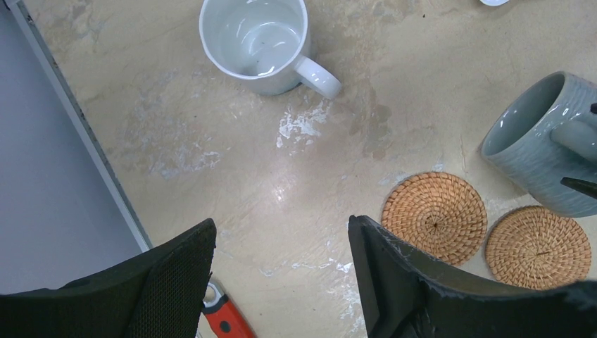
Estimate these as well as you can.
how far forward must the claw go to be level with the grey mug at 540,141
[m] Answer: 0.088m.
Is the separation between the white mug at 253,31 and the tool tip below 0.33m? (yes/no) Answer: Yes.
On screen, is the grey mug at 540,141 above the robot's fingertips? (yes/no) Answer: Yes.
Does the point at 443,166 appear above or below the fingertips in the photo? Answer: Above.
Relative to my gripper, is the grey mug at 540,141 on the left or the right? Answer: Right.
